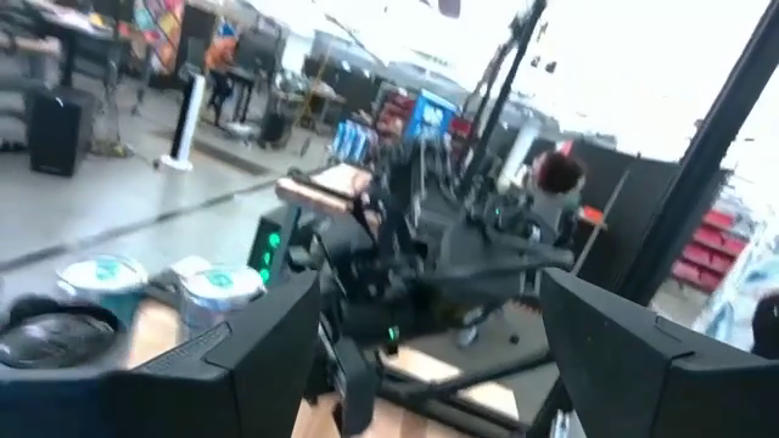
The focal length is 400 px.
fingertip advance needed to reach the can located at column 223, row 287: 14.7 cm
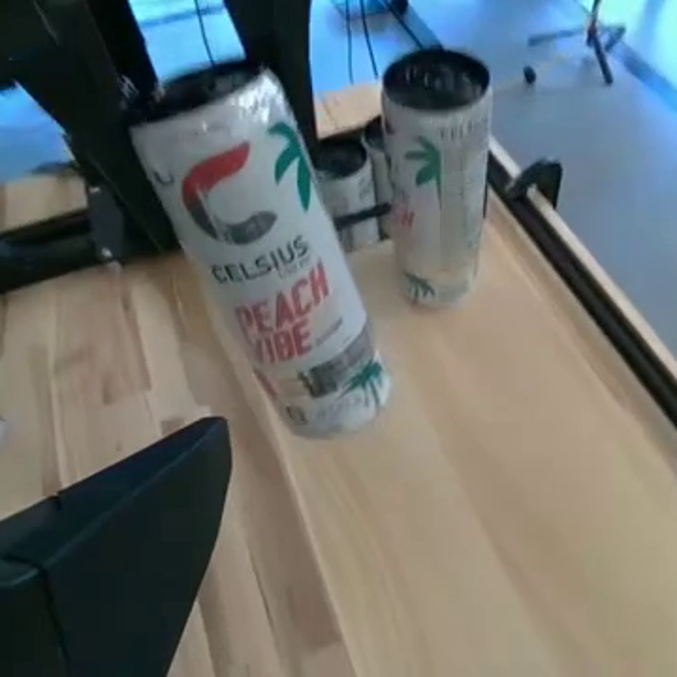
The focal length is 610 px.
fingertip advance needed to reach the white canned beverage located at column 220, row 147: 10.8 cm
